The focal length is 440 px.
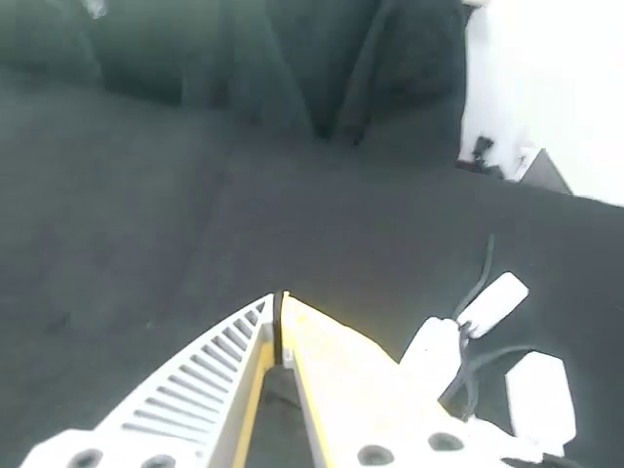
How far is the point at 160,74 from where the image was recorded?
0.49m

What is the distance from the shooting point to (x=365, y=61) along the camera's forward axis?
0.45 metres

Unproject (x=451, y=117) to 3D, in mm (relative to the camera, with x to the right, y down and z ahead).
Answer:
(166, -122, 491)

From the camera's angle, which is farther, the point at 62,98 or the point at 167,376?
the point at 62,98

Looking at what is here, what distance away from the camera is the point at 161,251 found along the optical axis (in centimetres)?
31.9

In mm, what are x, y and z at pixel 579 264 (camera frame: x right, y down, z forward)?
(257, 34, 412)

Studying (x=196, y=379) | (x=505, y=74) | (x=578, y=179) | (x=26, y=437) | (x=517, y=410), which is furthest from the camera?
(x=505, y=74)

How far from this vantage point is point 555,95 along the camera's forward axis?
3.515ft

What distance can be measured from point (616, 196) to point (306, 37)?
0.80 metres

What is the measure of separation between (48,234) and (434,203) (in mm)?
335

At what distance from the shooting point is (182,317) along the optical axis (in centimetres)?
27.9

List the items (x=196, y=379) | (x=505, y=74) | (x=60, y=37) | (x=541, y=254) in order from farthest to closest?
(x=505, y=74) → (x=60, y=37) → (x=541, y=254) → (x=196, y=379)

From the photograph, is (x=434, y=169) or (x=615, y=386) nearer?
(x=615, y=386)

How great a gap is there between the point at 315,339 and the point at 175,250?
0.781 ft

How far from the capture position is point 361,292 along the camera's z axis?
33.0 cm

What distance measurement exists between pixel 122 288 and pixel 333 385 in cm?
23.2

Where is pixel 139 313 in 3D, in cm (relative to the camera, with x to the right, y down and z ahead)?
(-10.0, 5.3, 27.5)

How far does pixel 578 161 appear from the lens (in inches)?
39.47

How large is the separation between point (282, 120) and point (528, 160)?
0.90 meters

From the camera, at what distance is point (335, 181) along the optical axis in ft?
1.43

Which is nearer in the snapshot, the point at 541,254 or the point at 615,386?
the point at 615,386

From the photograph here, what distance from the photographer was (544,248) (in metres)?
0.42

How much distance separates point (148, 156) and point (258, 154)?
0.342 ft
